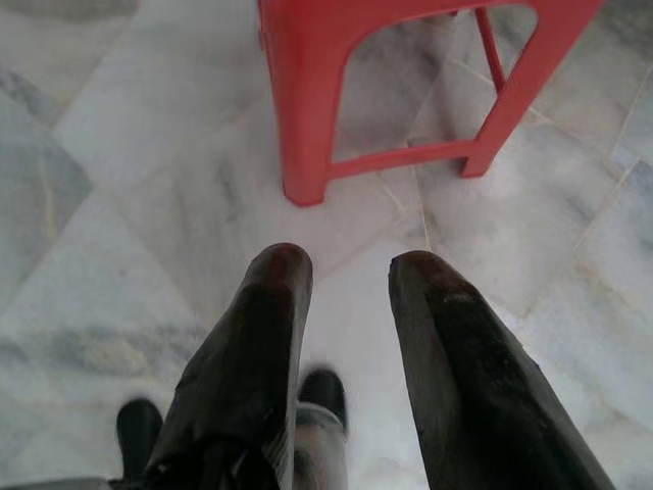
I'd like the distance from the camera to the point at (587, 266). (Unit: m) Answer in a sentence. The estimated depth of the point at (587, 266) from the camera is 0.668 meters.
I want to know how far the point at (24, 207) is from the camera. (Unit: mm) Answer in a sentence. The camera sees the point at (24, 207) at a depth of 698 millimeters.
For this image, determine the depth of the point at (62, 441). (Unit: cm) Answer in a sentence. In this image, the depth of the point at (62, 441) is roughly 64.5 centimeters.
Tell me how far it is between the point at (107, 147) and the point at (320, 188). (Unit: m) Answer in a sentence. From the point at (107, 147) to the point at (320, 188) it is 0.393 meters.
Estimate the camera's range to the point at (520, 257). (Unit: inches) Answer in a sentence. Seen from the camera, the point at (520, 257) lies at a depth of 26.3 inches.
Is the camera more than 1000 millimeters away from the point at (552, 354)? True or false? False
